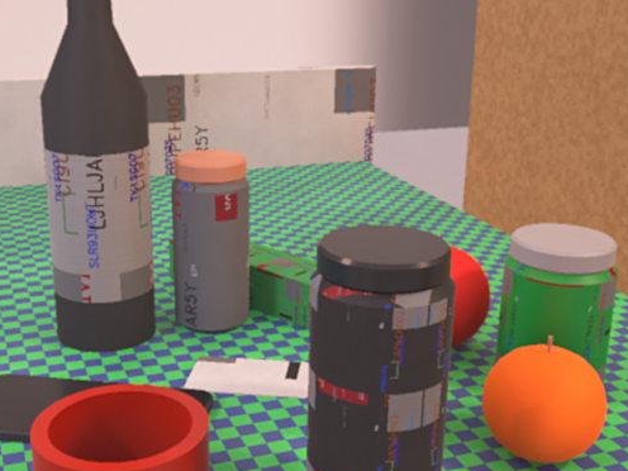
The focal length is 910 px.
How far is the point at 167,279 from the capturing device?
82.6cm

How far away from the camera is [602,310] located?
60.0cm

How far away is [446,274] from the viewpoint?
0.440 meters

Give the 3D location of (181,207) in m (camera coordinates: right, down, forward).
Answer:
(-0.099, -0.021, 0.681)

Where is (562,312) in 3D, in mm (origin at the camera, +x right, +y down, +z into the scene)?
(161, 50, 594)

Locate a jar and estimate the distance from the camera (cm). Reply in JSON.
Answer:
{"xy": [377, 379], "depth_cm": 43.5}

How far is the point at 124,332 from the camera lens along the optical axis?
26.63 inches

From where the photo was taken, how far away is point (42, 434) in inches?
18.40

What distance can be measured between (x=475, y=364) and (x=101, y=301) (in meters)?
0.278

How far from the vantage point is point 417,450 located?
0.453 metres

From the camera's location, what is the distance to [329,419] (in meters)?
0.453

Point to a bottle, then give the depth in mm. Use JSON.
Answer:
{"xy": [98, 170], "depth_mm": 633}

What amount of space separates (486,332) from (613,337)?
0.324 feet

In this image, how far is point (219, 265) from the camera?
2.260 ft
